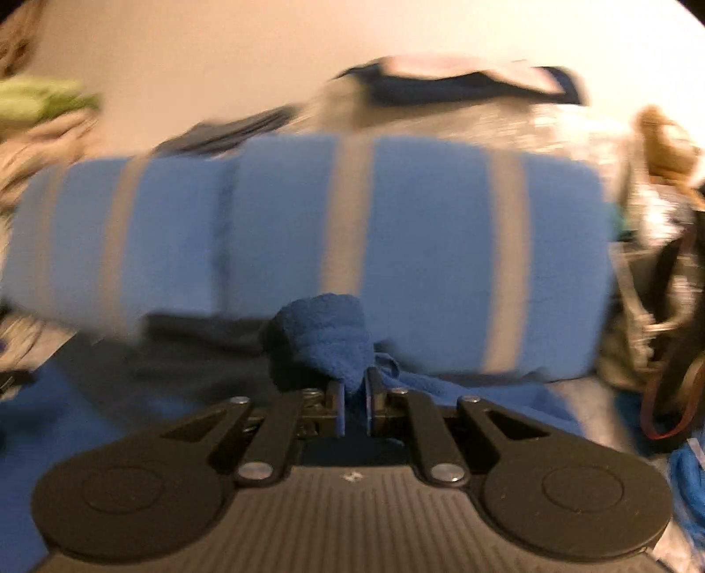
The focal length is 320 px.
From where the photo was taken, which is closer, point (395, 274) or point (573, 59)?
point (395, 274)

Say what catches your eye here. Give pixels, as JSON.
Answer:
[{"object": "garment", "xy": [324, 340]}]

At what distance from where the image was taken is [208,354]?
15.79 inches

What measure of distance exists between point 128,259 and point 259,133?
0.322 metres

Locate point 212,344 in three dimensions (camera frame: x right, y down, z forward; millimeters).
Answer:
(-180, 62, 399)

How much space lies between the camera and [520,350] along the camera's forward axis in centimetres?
40.0

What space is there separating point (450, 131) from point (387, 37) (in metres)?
0.354

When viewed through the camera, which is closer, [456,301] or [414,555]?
[414,555]

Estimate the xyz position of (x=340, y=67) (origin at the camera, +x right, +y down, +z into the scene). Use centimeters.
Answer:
(-2.3, -53.2, 63.1)

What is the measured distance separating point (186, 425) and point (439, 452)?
0.198 ft

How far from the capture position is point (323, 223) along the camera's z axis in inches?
16.53

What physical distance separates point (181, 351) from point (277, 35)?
2.496 ft

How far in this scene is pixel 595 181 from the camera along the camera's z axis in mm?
362

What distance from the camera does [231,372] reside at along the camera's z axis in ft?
1.257

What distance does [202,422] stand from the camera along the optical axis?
0.074 m

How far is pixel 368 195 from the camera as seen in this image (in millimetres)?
411

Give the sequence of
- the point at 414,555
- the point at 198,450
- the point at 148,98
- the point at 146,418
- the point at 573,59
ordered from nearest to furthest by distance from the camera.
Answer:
the point at 414,555, the point at 198,450, the point at 146,418, the point at 573,59, the point at 148,98

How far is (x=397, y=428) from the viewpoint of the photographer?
3.53 inches
